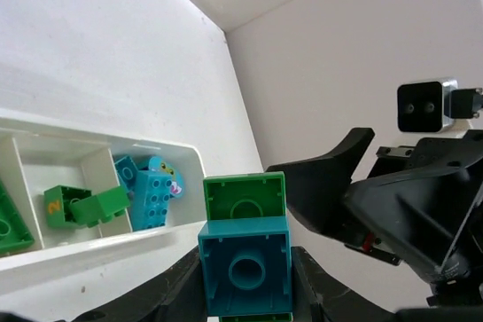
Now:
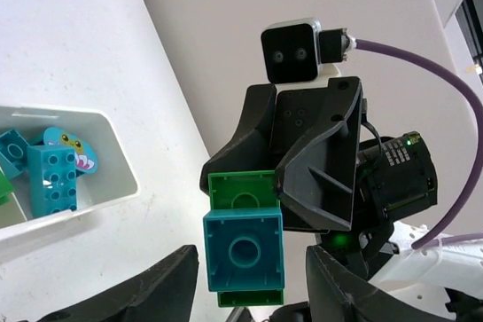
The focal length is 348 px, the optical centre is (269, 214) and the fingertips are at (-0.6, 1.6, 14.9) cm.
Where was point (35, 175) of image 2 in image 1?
[138, 194]
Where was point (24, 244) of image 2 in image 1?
[122, 251]
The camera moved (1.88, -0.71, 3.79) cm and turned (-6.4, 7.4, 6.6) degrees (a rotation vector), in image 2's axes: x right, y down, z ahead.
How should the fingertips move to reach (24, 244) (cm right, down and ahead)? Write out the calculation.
Same point in image 1: (122, 251)
Lens distortion: small
Corrected for the turn = (122, 251) rotated by (6.4, -7.4, -6.6) degrees = (71, 233)
Parallax in x = 71 - 24 = 47 px
Pixels from centre = 71 - 269 = -198 px
Depth = (focal length * move right - pixels from centre * move ahead) / parallax = (348 * 1.88 - (-198) * 3.79) / 47 = (654.24 - (-750.42)) / 47 = 1404.66 / 47 = 29.9 cm
Right of the camera ≈ -21.4 cm
Down from the camera ≈ 2.6 cm
Offset = (right, down, depth) - fingertips = (-21.4, 2.6, 29.9) - (-0.6, 1.6, 14.9) = (-20.8, 1.0, 15.0) cm
Would the fingertips close on that exact spot? no
